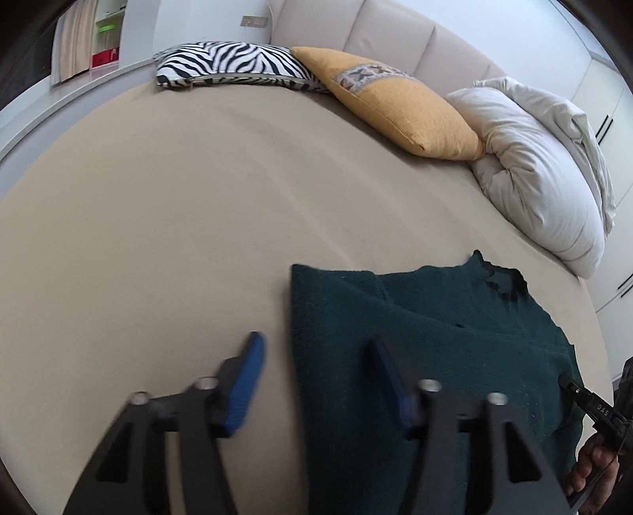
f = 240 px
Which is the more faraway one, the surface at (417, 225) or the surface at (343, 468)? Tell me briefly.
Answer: The surface at (417, 225) is more distant.
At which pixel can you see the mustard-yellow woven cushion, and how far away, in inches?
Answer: (400, 106), 11.6 in
